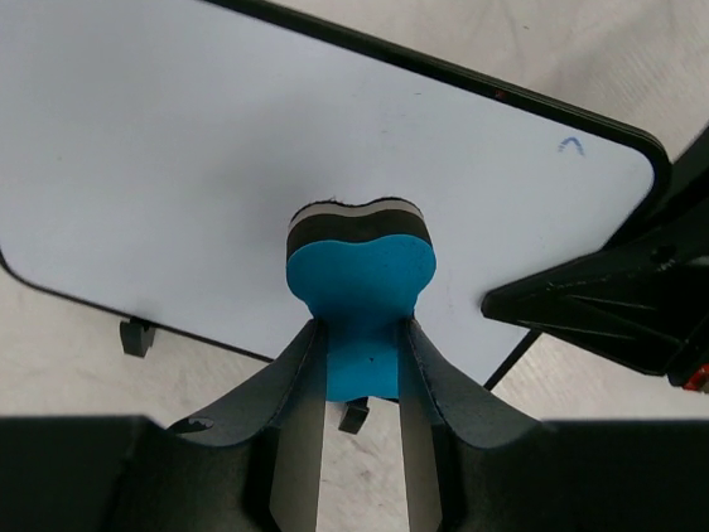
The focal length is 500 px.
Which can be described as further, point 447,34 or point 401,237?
point 447,34

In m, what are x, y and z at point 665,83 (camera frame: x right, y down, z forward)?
(0.203, -0.119, 0.315)

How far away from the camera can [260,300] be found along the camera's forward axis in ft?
0.902

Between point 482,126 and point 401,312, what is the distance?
0.268ft

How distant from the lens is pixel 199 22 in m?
0.179

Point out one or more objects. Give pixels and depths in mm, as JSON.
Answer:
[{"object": "eraser", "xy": [362, 266], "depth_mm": 128}]

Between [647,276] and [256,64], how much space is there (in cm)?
16.8

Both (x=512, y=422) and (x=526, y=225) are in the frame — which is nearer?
(x=512, y=422)

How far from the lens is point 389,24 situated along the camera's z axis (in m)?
0.316

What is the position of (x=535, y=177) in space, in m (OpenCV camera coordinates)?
(0.068, -0.033, 0.185)

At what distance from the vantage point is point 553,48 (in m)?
0.315

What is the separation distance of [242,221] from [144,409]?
18.3 centimetres

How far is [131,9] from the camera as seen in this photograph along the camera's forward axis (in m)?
0.183

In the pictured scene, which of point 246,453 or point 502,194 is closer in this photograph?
point 246,453

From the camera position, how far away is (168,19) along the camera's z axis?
7.16 inches

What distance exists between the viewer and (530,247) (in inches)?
8.14

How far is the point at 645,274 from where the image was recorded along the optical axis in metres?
0.184

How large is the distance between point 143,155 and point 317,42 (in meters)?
0.102
